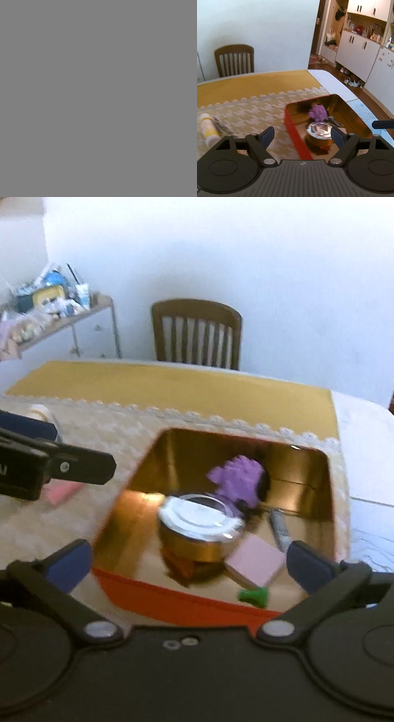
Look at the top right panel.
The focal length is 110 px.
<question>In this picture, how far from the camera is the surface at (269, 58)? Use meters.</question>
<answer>1.148m</answer>
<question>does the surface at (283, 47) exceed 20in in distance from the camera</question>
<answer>yes</answer>
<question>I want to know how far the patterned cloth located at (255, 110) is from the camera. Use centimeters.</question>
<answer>33.9cm</answer>
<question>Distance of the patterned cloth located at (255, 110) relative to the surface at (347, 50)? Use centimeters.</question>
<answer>232.4cm</answer>
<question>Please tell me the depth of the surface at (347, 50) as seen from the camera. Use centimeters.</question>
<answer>203.3cm</answer>
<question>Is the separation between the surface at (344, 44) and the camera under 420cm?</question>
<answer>yes</answer>
